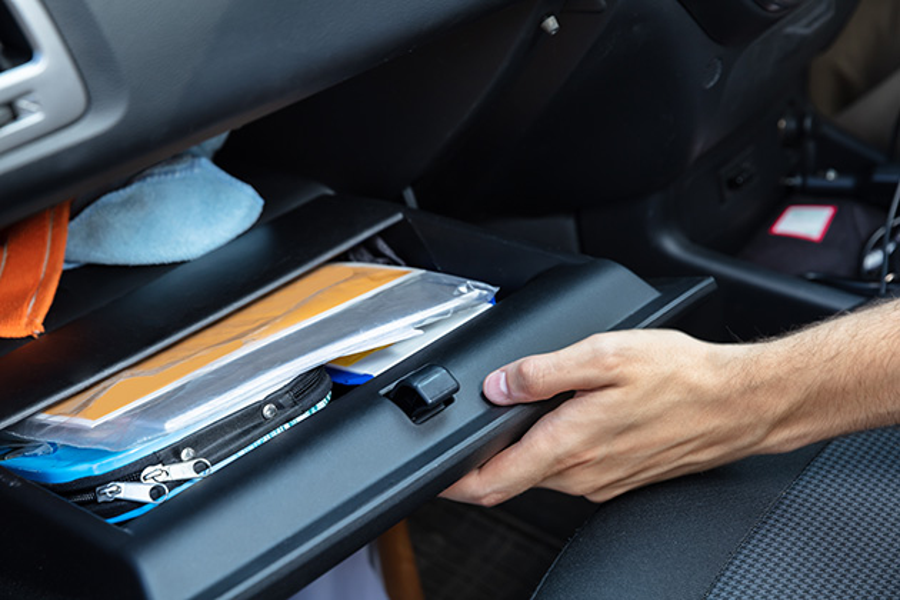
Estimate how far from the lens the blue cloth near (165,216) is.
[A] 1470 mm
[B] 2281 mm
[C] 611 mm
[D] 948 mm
D
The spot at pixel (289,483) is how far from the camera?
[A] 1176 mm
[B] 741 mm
B
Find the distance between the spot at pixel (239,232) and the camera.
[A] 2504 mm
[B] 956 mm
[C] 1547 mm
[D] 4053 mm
B
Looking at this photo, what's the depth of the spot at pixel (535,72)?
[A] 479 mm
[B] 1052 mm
B
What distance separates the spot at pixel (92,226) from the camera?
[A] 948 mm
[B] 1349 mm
A
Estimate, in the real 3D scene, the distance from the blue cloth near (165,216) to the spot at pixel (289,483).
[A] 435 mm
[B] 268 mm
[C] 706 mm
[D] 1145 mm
B
